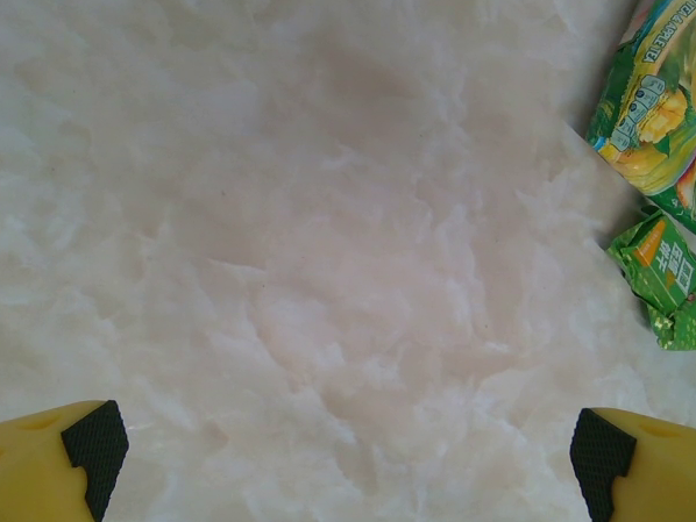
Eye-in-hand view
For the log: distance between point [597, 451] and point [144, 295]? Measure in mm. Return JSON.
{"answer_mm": 153}
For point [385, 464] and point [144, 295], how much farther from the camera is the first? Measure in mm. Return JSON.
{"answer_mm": 30}
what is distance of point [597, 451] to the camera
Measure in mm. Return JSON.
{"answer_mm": 86}
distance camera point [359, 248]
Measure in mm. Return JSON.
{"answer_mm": 203}
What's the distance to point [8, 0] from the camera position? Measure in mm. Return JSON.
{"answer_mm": 162}
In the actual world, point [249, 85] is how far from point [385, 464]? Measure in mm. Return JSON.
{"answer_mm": 174}
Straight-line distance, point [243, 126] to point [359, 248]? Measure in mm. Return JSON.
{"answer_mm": 71}
